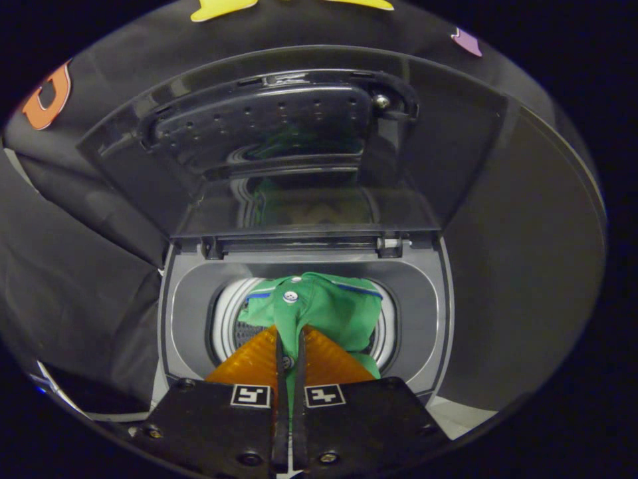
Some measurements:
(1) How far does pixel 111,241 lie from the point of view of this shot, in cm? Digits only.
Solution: 56.2
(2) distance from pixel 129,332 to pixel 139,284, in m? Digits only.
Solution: 0.299
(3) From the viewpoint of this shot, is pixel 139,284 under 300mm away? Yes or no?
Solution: No
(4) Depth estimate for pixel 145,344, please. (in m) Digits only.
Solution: 0.699
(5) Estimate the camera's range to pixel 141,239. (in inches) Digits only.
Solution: 27.0
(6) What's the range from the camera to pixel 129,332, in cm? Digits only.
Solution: 61.2
